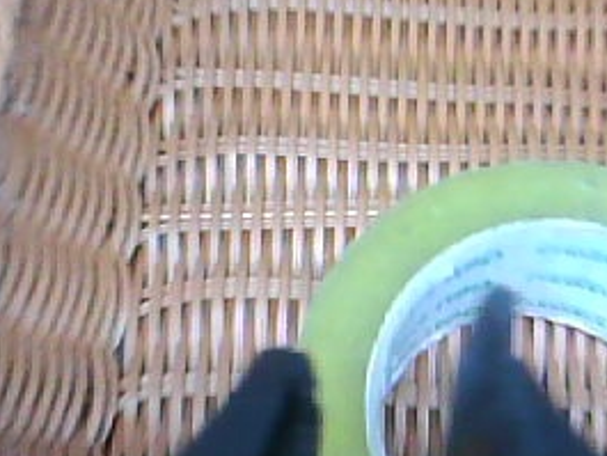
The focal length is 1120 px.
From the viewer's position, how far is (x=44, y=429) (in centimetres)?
24.3

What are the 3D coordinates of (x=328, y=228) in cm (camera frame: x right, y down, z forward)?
(0.6, 0.0, 28.8)

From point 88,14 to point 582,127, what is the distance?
13.3cm

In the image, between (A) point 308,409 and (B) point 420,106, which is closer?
(A) point 308,409

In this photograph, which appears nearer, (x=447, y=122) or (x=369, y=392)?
(x=369, y=392)

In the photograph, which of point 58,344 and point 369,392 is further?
point 58,344

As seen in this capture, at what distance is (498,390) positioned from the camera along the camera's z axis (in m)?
0.108

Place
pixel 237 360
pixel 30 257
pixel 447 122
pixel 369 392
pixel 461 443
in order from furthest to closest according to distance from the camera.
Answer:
pixel 447 122 → pixel 237 360 → pixel 30 257 → pixel 369 392 → pixel 461 443

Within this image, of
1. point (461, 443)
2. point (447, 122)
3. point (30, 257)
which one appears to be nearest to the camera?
point (461, 443)

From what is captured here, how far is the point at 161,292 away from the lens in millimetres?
279

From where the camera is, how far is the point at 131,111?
28.9 centimetres

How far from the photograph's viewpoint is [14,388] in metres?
0.235

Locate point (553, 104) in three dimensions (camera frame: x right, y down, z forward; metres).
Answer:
(0.068, -0.034, 0.303)

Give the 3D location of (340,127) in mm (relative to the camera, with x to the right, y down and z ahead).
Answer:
(10, -27, 301)

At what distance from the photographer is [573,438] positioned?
99 mm

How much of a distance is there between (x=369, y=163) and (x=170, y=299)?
2.46 inches

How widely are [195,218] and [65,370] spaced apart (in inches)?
2.16

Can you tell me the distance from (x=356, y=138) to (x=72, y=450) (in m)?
0.107

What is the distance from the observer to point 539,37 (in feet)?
1.022

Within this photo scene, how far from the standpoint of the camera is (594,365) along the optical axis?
0.898ft

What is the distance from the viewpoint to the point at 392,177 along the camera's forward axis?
294mm

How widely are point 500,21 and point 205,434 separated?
236mm

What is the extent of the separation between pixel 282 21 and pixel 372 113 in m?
0.037
